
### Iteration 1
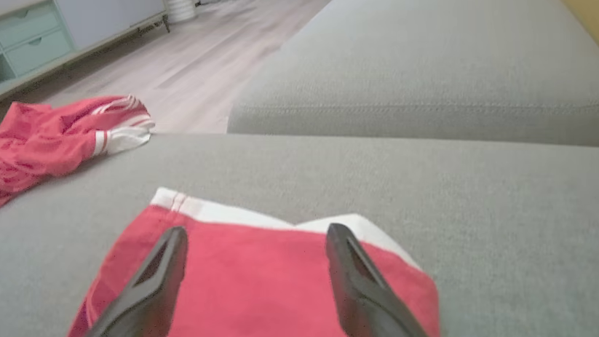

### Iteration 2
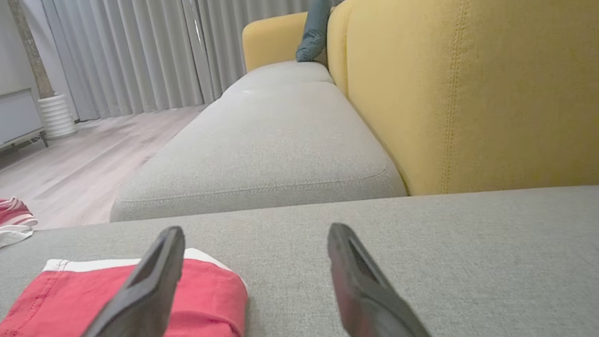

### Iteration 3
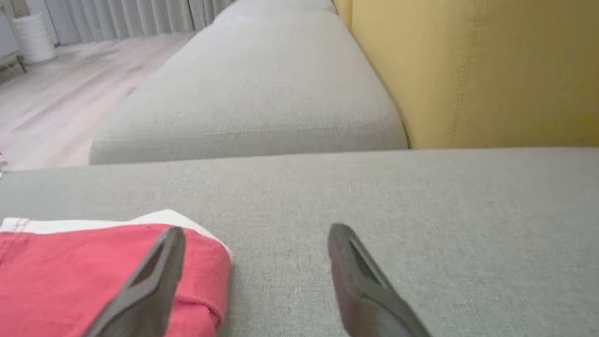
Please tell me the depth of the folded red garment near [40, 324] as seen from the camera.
0.161 m
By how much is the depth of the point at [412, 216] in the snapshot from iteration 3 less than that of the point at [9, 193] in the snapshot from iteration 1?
0.073 m
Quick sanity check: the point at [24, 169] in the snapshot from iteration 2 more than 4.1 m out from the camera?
No
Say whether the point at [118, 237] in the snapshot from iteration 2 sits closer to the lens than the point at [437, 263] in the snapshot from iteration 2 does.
No
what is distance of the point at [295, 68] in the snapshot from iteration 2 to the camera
2.195 m
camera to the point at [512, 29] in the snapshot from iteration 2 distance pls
0.493 m
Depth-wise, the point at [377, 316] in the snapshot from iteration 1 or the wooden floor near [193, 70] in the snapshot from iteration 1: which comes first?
The point at [377, 316] in the snapshot from iteration 1
